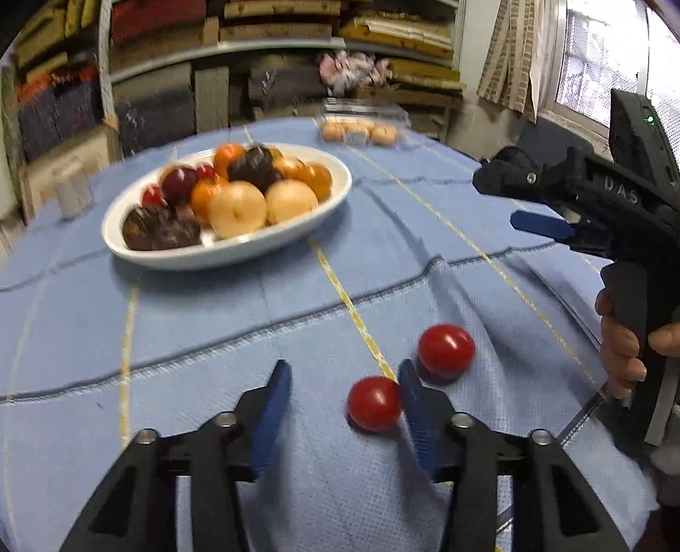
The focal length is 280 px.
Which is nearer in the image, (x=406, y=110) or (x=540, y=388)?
(x=540, y=388)

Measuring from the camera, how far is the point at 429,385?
0.142 meters

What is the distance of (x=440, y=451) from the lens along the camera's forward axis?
0.062m

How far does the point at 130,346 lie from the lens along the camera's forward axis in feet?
0.473

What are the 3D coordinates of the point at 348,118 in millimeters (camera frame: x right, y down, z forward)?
(15, -304, 477)

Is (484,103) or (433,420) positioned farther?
(484,103)

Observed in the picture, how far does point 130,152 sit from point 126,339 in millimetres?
1355

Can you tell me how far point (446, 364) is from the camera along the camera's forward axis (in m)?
0.130

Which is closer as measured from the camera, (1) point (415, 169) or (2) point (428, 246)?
(2) point (428, 246)

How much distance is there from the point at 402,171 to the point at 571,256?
262 mm

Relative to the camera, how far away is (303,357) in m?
0.153

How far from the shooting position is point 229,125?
117.7 cm

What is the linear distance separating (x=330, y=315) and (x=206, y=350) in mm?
81

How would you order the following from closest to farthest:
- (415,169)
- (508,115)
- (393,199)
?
1. (393,199)
2. (415,169)
3. (508,115)

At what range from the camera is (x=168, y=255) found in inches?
6.10

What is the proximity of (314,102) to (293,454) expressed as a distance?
4.821 ft

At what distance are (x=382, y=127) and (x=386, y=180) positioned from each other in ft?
0.658

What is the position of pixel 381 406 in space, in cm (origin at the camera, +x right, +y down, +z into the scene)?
(1.8, 5.7, 11.2)

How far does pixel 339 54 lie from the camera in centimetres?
110.4

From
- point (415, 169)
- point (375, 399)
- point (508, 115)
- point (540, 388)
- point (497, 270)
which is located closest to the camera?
point (375, 399)

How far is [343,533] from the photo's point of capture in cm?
8.2

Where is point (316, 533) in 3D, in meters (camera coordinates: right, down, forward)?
(-0.011, 0.109, 0.081)

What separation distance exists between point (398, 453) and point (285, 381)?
0.065m
